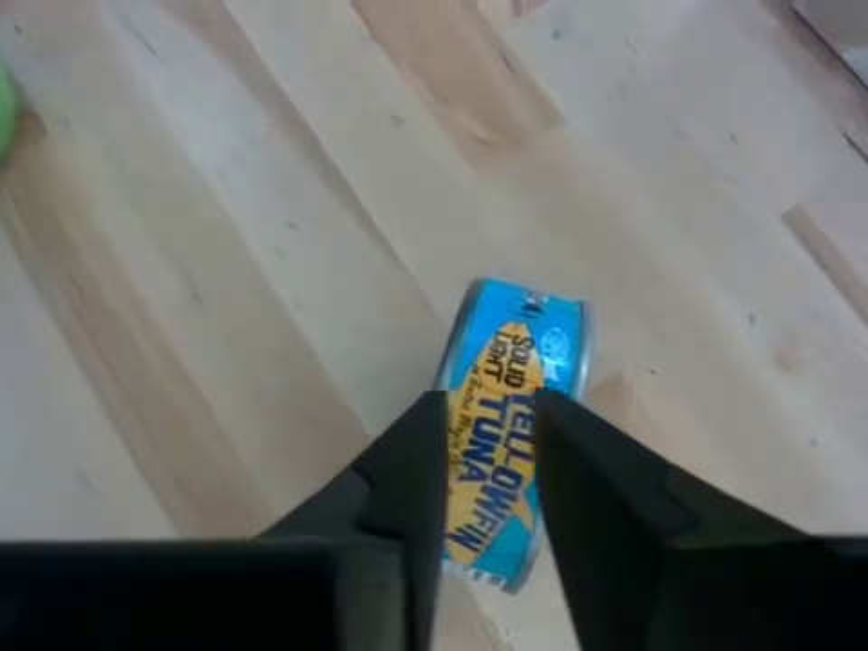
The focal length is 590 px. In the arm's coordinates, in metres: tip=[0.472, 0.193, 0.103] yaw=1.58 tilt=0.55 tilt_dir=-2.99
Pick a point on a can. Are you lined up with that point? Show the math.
Can: pixel (501, 425)
Spot straight below the gripper: (501, 425)
Offset right in the image ≈ 0.000 m
Offset up in the image ≈ 0.000 m
Image right, in the arm's axes = (cos(yaw), sin(yaw)) = (cos(1.58), sin(1.58)) = (-0.009, 1.000)
Image up, in the arm's axes = (-sin(yaw), cos(yaw)) = (-1.000, -0.009)
Move = offset right × image right + offset up × image up = 0.000 × (-0.009, 1.000) + 0.000 × (-1.000, -0.009) = (0.000, 0.000) m
Target = tip + move = (0.472, 0.193) + (0.000, 0.000) = (0.472, 0.193) m
Length of the move = √(0.000² + 0.000²) = 0.000 m
Lined up (within 0.02 m)? 0.000 < 0.02, so yes
